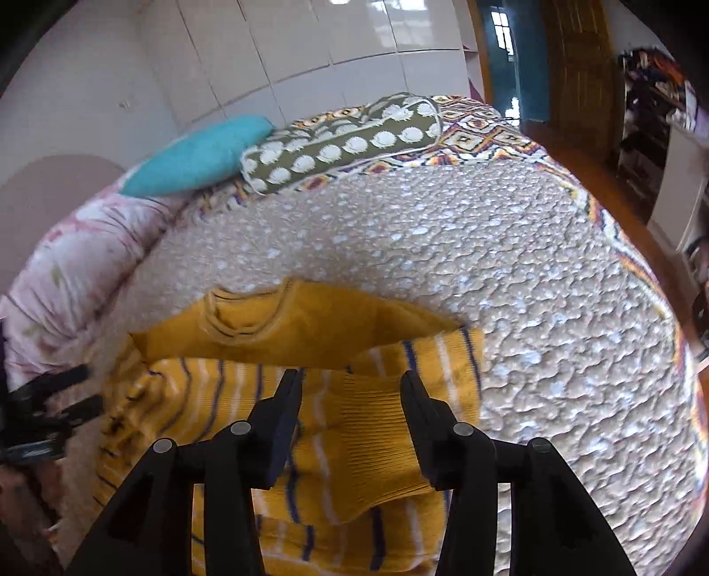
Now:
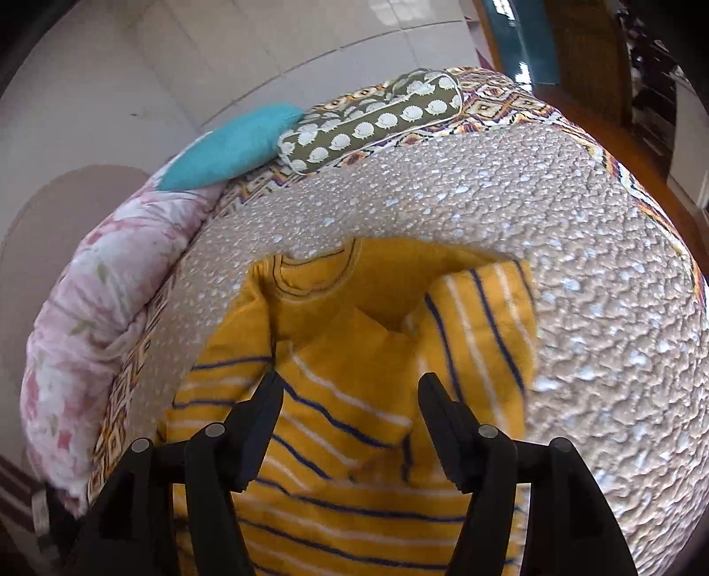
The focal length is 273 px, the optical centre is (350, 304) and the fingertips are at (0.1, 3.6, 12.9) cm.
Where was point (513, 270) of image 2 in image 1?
[459, 344]
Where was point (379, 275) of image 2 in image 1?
[307, 327]
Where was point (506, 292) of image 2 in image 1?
[446, 371]
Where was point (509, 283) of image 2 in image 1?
[451, 360]
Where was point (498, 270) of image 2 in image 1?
[440, 345]
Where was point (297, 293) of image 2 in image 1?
[225, 332]
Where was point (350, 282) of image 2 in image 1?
[276, 330]
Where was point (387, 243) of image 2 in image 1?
[322, 290]
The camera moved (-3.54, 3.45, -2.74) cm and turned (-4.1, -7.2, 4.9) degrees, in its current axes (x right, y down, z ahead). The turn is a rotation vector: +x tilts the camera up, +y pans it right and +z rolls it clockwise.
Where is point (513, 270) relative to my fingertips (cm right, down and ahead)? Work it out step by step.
Match in image 1: (459, 344)
Lens distortion: too large to triangulate
Depth by eye: about 20.2 cm
Right of the camera: about 13.8 cm
Down from the camera: about -2.9 cm
Offset = (right, down, depth) - fingertips = (13.8, -2.9, 20.2) - (0.1, 3.6, 12.9) = (13.7, -6.5, 7.3) cm
Between the fingers? no
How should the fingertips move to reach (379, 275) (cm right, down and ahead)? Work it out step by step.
Match in image 1: (307, 327)
Lens distortion: small
Without the rotation = (307, 327) rotated by (4.1, 7.2, -4.9) degrees = (343, 309)
Disparity in x = 343 - 379 = -36 px
Pixels from centre = 343 - 350 = -7 px
Depth = (focal length * move right - pixels from centre * move ahead) / disparity = (273 * (-3.54) - (-7) * (-2.74)) / (-36) = (-966.42 - 19.18) / (-36) = -985.6 / (-36) = 27.4 cm
Right of the camera = (x - centre x) * depth / focal length = (379 - 350) * 27.4 / 273 = 2.9 cm
Down from the camera = (y - centre y) * depth / focal length = (275 - 304) * 27.4 / 273 = -2.9 cm
Offset = (right, down, depth) - fingertips = (2.9, -2.9, 27.4) - (0.1, 3.6, 12.9) = (2.8, -6.5, 14.5) cm
Between the fingers? no
